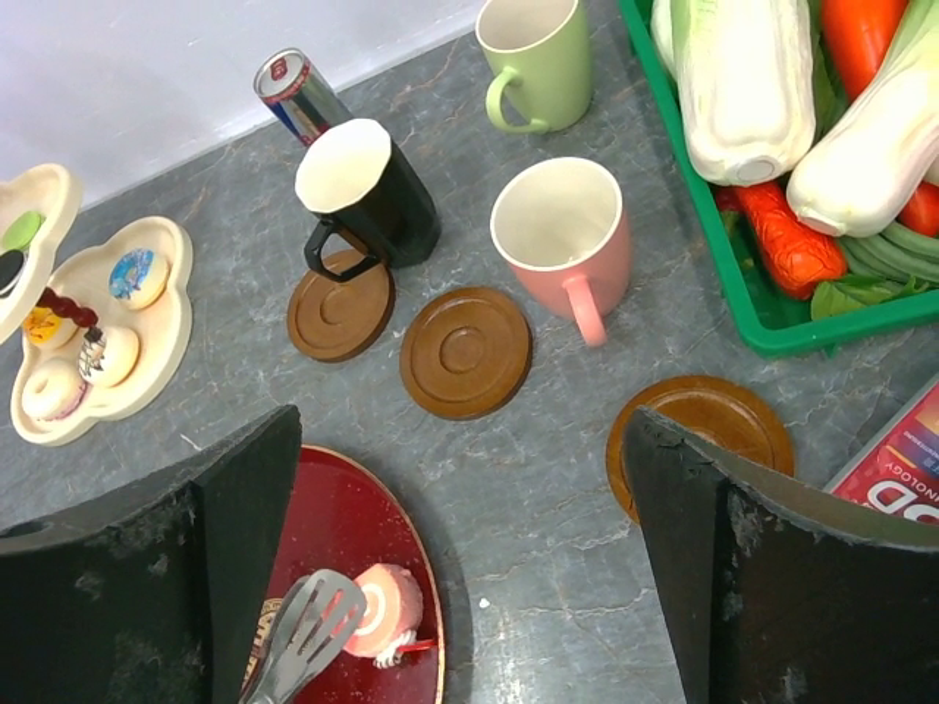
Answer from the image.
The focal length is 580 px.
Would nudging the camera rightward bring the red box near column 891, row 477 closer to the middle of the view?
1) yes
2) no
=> 1
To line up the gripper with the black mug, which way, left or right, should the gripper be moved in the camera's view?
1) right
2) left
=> 2
